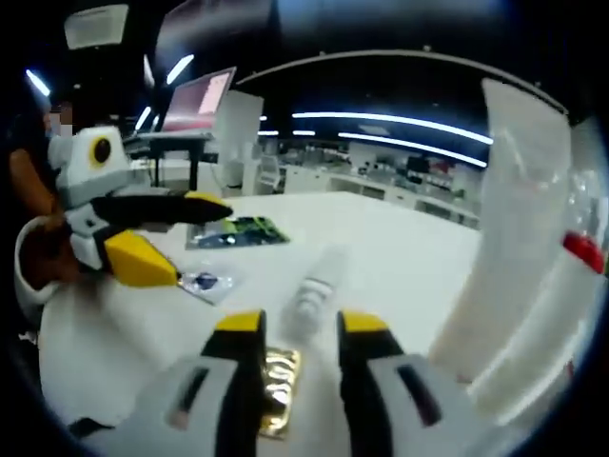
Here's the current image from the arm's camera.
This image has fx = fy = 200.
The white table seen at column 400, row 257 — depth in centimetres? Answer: 30 cm.
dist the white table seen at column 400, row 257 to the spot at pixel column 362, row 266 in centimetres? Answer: 9 cm.
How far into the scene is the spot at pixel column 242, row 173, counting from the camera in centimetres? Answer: 438 cm.
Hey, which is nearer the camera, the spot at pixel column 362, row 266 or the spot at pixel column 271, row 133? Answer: The spot at pixel column 362, row 266.
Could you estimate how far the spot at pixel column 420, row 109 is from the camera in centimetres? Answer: 299 cm.
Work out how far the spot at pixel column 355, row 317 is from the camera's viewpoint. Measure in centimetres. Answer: 10 cm.
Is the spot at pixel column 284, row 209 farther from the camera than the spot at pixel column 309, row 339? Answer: Yes.
